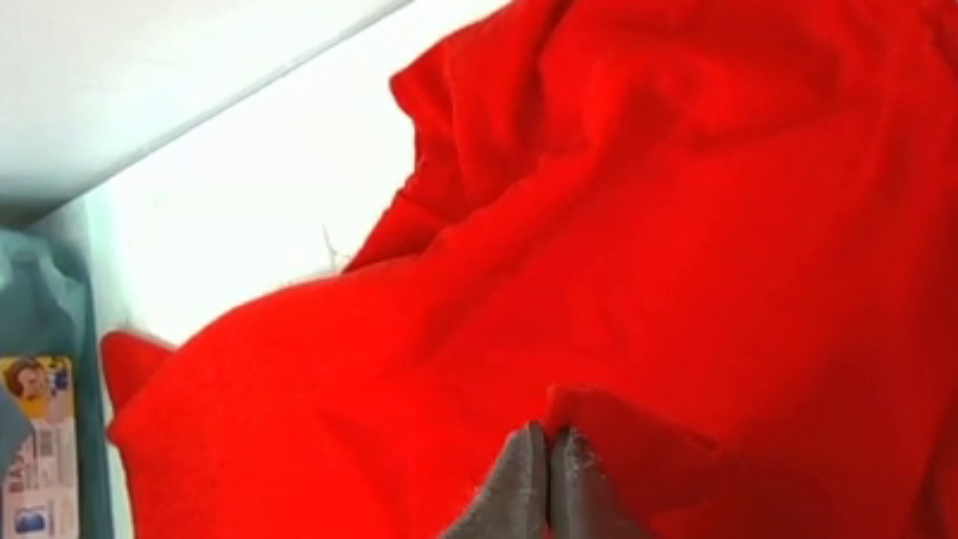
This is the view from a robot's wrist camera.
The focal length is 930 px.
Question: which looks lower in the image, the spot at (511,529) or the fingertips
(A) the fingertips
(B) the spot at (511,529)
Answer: (B)

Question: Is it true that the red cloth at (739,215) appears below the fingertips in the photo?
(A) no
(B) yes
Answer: (A)

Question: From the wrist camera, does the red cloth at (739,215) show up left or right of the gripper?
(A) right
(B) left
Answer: (A)

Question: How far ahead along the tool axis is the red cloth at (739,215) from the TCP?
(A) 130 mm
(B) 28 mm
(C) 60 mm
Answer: (A)

